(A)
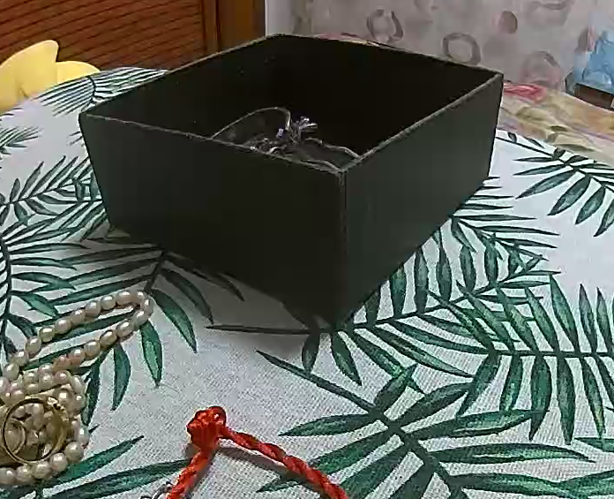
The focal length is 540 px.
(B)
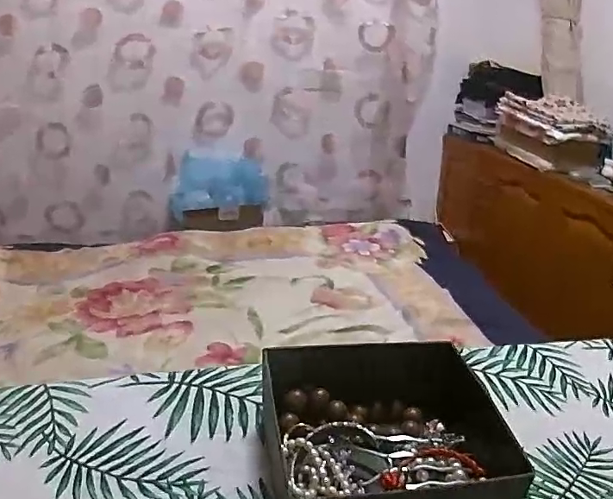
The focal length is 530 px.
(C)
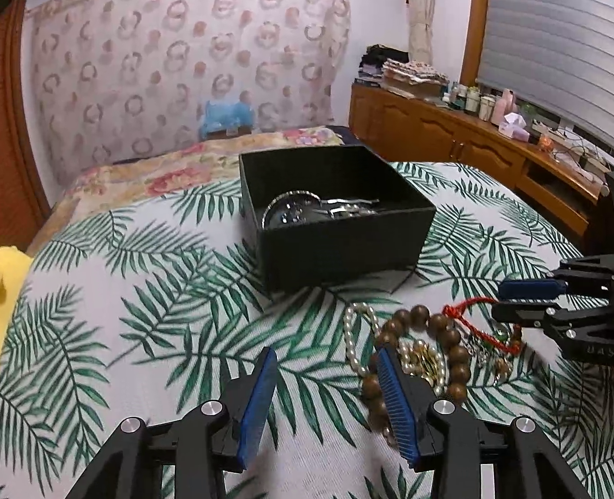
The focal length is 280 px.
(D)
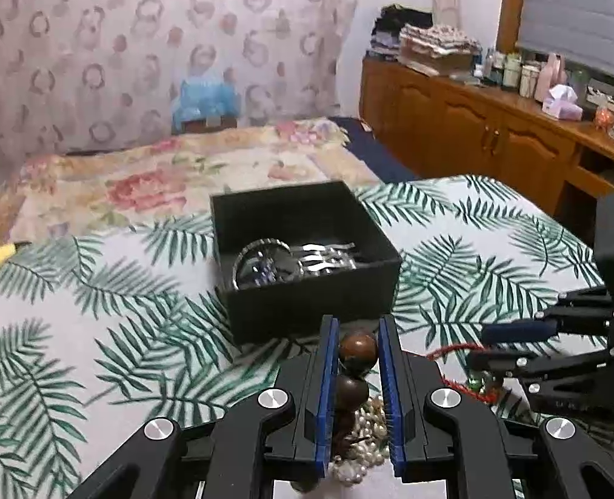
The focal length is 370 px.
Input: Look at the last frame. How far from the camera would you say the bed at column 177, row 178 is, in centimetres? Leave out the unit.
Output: 113.2
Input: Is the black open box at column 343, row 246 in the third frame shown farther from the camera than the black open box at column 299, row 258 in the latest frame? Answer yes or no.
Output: no
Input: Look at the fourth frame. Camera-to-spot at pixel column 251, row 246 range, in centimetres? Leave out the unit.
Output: 31.4
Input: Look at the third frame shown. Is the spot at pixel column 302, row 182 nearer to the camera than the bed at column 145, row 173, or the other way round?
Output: spot at pixel column 302, row 182
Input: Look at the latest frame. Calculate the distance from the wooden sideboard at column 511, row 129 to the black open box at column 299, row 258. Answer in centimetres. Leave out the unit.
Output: 131.7
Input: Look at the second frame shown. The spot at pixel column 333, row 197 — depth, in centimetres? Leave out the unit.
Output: 224.8
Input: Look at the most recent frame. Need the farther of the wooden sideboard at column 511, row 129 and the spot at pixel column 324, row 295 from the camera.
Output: wooden sideboard at column 511, row 129
